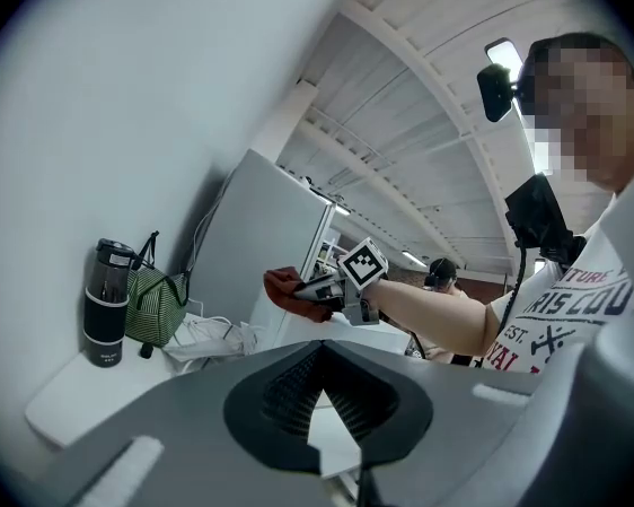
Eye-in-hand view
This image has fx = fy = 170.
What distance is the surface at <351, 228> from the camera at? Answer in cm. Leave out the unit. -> 434.7
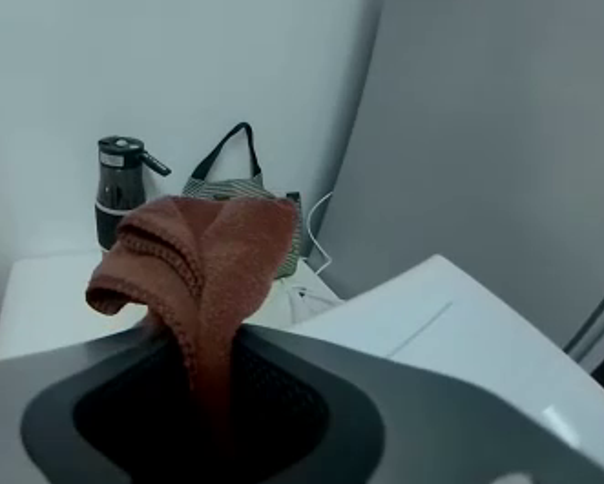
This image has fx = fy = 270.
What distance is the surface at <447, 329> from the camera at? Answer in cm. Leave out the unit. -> 19.7
